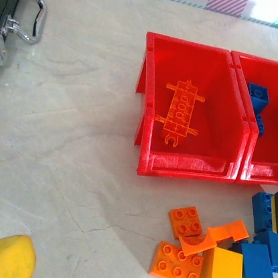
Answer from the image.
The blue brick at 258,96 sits 14 inches from the gripper's fingertips.
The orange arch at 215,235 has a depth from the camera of 11 inches.
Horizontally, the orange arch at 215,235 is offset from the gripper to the right.
